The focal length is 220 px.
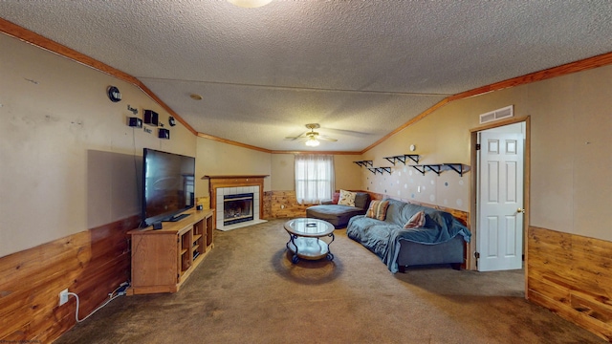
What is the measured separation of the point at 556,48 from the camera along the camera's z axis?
179 centimetres

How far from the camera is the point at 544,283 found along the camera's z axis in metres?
2.20

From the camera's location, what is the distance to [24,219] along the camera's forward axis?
153 cm

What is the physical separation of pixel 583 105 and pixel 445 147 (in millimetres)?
1509

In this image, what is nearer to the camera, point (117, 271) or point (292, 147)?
point (117, 271)

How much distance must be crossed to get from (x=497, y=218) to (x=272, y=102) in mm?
3593

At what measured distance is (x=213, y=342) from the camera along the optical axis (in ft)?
5.63

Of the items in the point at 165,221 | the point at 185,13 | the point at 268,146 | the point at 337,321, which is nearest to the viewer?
the point at 185,13

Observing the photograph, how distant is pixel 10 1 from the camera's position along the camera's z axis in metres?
1.31

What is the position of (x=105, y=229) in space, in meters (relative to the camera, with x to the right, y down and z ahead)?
(-2.03, 0.59, 2.19)

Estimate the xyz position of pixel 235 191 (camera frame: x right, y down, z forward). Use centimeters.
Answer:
(-181, 51, 557)

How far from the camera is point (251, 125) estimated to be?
14.1ft

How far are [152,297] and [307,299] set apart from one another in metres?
1.67

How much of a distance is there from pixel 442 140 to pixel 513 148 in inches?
34.8

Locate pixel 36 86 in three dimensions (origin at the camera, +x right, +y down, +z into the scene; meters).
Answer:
(-2.00, -0.64, 1.60)

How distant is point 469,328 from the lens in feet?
6.15

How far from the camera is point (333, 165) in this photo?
22.1 feet

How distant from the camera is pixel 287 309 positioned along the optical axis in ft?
6.98

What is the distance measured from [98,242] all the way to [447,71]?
155 inches

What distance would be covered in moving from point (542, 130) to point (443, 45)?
5.01 ft

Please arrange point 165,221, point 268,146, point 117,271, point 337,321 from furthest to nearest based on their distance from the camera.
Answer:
point 268,146 > point 165,221 > point 117,271 > point 337,321

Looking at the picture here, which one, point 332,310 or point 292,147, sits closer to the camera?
point 332,310

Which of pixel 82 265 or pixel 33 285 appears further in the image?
pixel 82 265
